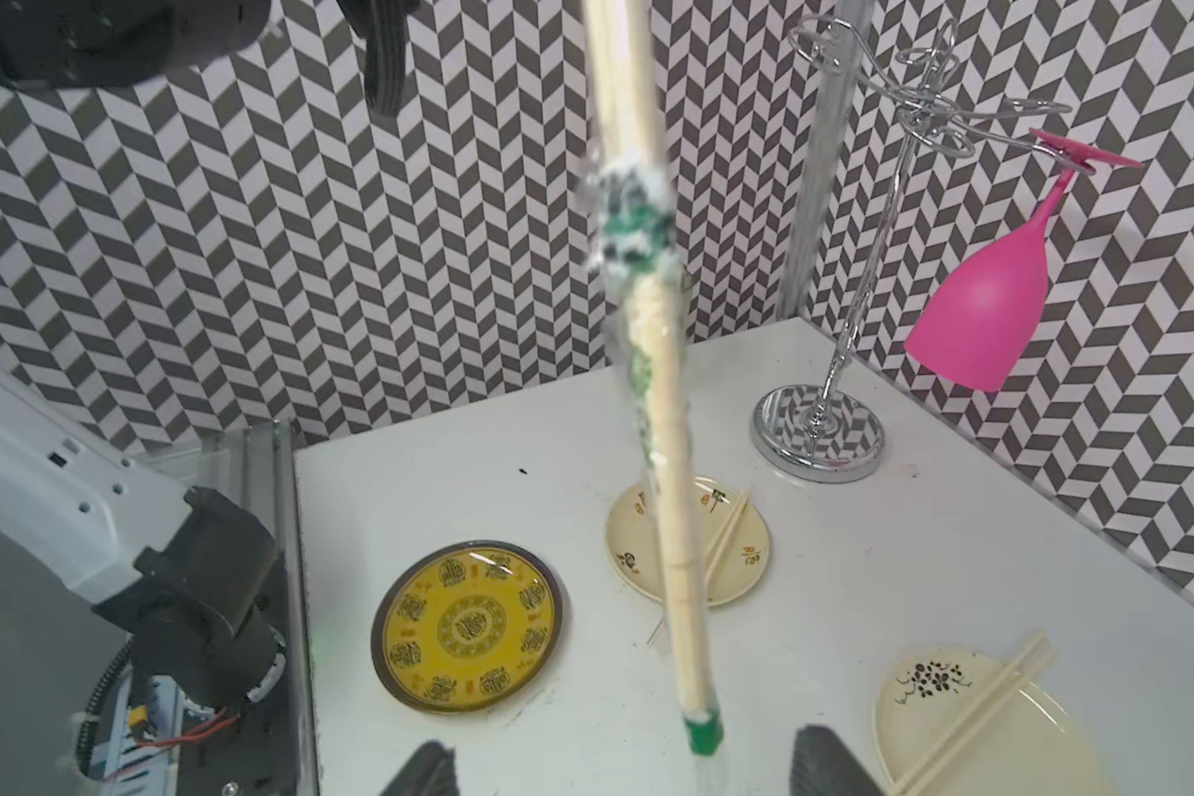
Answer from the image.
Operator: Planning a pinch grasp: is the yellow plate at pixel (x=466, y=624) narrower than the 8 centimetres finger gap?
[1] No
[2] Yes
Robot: 1
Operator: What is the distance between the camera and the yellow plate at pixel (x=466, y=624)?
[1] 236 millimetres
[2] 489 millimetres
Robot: 2
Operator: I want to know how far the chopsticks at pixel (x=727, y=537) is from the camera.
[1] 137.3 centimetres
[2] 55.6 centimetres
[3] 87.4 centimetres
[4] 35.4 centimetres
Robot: 2
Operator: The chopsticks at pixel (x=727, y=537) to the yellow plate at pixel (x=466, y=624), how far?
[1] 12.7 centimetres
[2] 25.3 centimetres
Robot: 2
